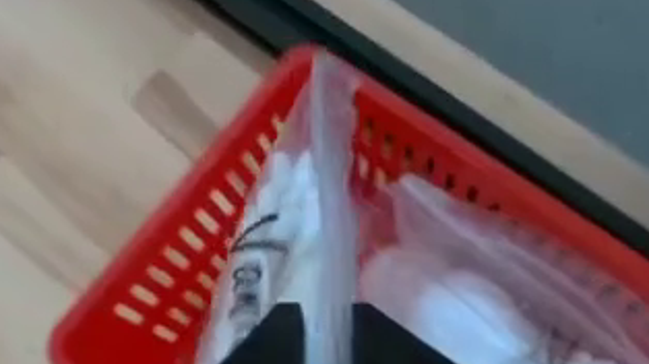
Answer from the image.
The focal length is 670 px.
Question: Depth reading at the point at (515,32)? [centimeters] Digits only.
Answer: 122.6

Question: What's the 3D distance the point at (379,354) to the point at (100,123)? [centimeters] Digits only.
Answer: 20.1

Question: Could you estimate how far the point at (526,352) is from the camera? [centimeters] Digits only.
Answer: 16.8

Question: Let me know the depth of the point at (379,354). [centimeters] Digits only.
Answer: 8.5

